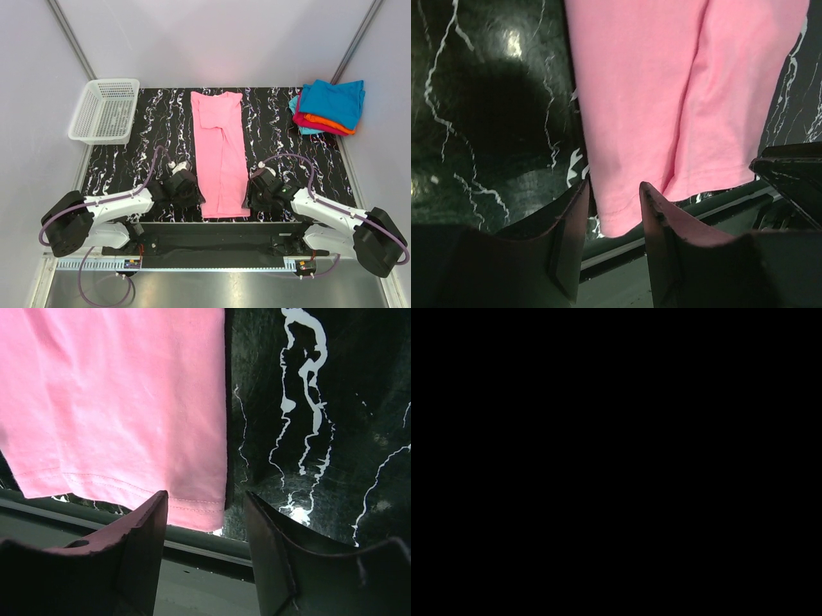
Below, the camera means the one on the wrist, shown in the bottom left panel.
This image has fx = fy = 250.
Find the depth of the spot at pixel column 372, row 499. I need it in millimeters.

132 mm

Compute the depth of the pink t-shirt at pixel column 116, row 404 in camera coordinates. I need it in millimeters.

151 mm

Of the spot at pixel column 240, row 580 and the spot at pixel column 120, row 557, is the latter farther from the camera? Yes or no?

No

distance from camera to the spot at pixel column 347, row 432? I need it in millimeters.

120 mm

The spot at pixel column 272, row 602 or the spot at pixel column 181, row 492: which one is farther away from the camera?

The spot at pixel column 181, row 492

